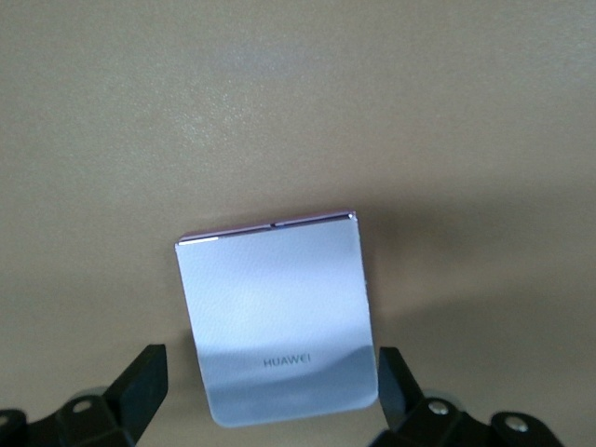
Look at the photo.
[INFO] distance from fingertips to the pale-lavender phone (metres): 0.035
